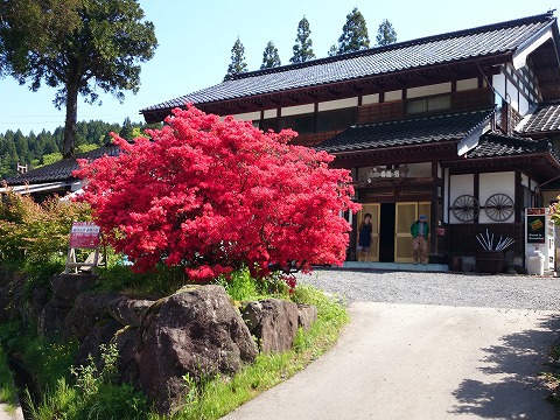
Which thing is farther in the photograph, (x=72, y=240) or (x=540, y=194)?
(x=540, y=194)

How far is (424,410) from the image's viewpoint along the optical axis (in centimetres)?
478

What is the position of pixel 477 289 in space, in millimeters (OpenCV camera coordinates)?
(3903, 1578, 9917)

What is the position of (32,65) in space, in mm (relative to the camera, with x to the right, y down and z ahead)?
(-12741, -7423, 27150)

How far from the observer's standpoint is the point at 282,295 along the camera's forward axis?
23.1 ft

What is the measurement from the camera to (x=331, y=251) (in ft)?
24.6

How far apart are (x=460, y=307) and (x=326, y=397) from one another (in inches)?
149

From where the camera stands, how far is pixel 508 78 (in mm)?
17051

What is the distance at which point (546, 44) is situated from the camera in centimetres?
1874

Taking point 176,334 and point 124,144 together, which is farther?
point 124,144

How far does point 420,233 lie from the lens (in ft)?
48.2

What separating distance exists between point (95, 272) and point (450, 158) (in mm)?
9976

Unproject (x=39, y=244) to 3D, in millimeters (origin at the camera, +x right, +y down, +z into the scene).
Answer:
(-4549, 652, 9969)

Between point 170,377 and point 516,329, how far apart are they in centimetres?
465

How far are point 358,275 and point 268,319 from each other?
6527 mm

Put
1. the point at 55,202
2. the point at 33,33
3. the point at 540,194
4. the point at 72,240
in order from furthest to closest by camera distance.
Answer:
the point at 33,33 → the point at 540,194 → the point at 55,202 → the point at 72,240

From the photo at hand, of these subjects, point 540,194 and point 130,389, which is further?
point 540,194

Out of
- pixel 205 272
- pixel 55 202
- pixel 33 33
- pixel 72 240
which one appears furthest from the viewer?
pixel 33 33

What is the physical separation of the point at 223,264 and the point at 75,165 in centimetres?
2046

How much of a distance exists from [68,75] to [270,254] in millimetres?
24938

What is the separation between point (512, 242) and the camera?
14151 mm

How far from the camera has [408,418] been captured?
466 cm

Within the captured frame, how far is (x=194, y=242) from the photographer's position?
660cm
